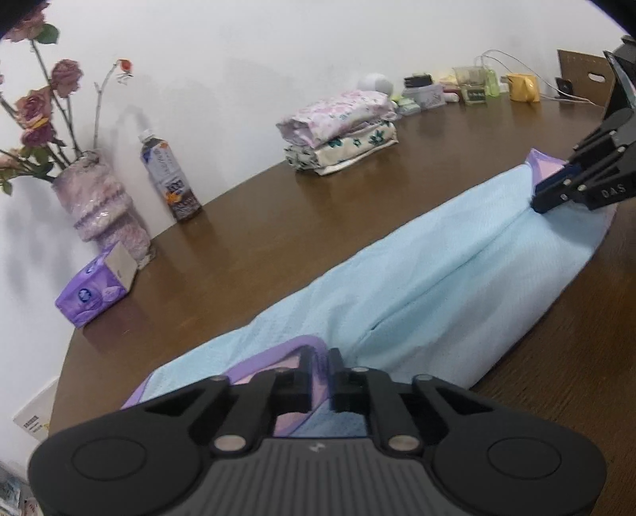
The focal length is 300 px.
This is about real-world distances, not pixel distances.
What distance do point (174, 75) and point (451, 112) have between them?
640 mm

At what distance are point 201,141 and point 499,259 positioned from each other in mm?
610

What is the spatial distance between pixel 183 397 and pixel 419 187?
32.6cm

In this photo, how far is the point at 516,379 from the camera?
12.9 centimetres

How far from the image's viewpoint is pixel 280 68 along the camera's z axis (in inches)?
21.19

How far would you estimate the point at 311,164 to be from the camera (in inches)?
17.92

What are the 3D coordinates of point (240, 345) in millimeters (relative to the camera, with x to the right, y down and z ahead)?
(-56, 43, 208)

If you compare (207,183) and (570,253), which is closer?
(570,253)

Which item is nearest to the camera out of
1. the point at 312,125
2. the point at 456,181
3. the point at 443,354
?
the point at 443,354

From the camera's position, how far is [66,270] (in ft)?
1.708

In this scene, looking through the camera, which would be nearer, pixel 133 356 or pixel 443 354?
pixel 443 354

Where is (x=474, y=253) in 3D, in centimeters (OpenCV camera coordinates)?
(11.7, -2.5, 19.8)

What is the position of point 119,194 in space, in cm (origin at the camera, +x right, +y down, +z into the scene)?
(-38.1, -17.8, 45.3)

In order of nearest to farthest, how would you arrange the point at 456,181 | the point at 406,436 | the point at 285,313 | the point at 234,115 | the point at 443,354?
the point at 406,436
the point at 443,354
the point at 285,313
the point at 456,181
the point at 234,115

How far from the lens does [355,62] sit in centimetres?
59.0

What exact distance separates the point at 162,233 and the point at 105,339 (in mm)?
307

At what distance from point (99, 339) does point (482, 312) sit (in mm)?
444

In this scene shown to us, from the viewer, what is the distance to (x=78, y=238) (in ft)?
1.672

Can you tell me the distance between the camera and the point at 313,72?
570mm

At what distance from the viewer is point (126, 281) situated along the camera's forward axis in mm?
397

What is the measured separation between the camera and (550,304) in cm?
14.8

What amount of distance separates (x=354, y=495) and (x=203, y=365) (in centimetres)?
18.8

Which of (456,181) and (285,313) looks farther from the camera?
(456,181)
